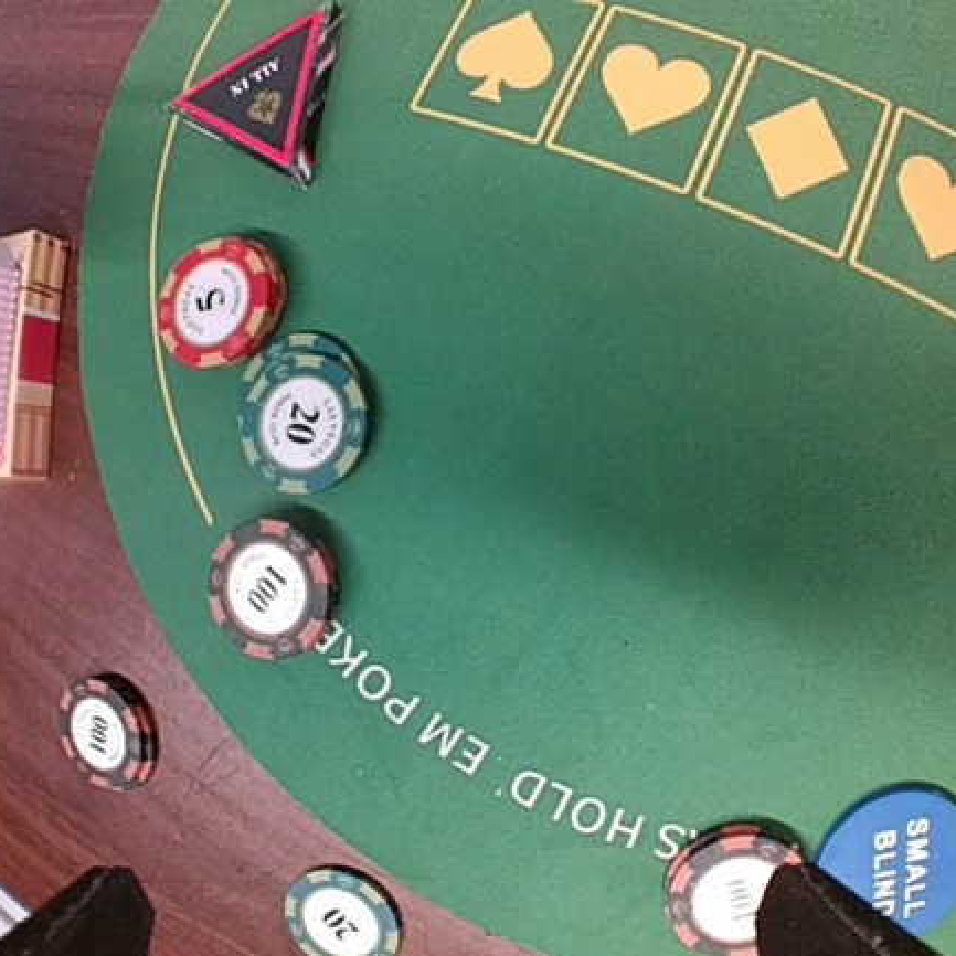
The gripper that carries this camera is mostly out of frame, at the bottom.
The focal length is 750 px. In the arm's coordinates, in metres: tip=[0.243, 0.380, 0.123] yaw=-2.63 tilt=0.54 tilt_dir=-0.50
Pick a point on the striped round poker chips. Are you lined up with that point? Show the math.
Striped round poker chips: at (272, 586)
Where the gripper would land: (574, 738)
Gap right in the picture ≈ -0.082 m
Gap up in the picture ≈ 0.042 m
Picture right, in the arm's axes = (cos(yaw), sin(yaw)) = (cos(-2.63), sin(-2.63)) = (-0.872, -0.490)
Picture up, in the arm's axes = (-sin(yaw), cos(yaw)) = (0.490, -0.872)
Move = gap right * picture right + gap up * picture up = -0.082 * (-0.872, -0.490) + 0.042 * (0.490, -0.872) = (0.092, 0.004) m
Target = tip + move = (0.243, 0.380) + (0.092, 0.004) = (0.335, 0.384) m
Distance to move = sqrt(0.092^2 + 0.004^2) = 0.092 m
Lined up (within 0.02 m)? 0.092 >= 0.02, so no
